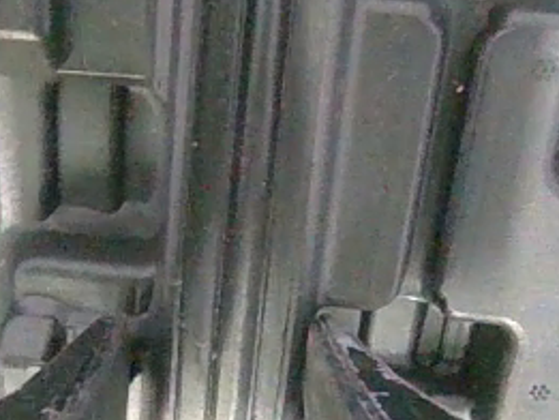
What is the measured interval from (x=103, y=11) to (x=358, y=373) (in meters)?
0.06

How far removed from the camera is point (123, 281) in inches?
5.48

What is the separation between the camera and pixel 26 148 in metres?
0.14

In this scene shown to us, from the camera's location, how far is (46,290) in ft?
0.47

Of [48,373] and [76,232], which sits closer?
[48,373]

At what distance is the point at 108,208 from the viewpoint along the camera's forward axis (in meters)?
0.14

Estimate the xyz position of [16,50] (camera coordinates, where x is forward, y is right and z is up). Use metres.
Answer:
(0.124, -0.040, 0.024)

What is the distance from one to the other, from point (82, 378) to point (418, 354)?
6.8 centimetres

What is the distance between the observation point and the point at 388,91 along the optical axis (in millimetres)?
127

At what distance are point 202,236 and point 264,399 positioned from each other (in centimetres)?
3.2

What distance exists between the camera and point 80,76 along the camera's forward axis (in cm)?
13.0

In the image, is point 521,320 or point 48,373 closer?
point 48,373

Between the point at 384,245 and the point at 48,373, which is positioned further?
the point at 384,245

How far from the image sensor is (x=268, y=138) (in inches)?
5.01

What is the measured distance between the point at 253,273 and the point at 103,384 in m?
0.03

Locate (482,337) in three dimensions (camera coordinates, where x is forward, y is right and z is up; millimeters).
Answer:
(152, 36, -23)

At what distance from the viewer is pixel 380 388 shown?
0.344 ft

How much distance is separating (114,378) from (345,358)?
35 mm

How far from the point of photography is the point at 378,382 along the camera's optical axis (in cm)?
10.8

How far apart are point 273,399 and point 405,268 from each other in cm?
3.2

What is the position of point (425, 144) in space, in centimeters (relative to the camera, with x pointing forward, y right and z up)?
(13.2, 2.2, 1.0)
